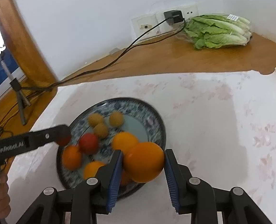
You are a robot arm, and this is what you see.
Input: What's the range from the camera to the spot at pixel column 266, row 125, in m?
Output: Roughly 0.146 m.
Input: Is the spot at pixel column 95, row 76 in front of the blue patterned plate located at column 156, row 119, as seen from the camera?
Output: No.
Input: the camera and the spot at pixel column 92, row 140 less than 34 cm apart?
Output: Yes.
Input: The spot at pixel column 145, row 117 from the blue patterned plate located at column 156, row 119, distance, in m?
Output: Roughly 0.022 m.
